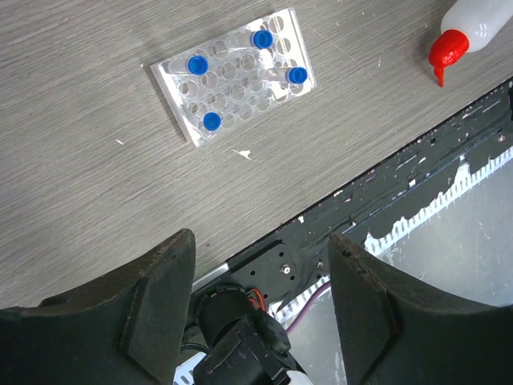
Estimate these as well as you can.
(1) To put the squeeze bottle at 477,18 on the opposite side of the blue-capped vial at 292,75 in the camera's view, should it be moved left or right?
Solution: Left
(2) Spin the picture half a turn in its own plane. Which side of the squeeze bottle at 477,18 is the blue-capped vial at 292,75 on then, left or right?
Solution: Right
